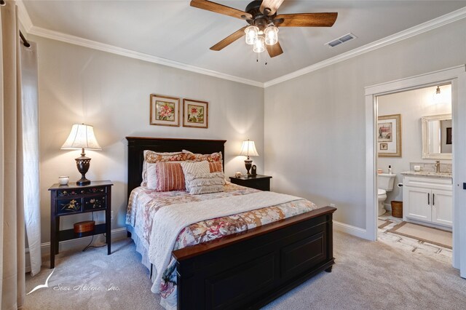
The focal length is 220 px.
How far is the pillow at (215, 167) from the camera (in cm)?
329.6
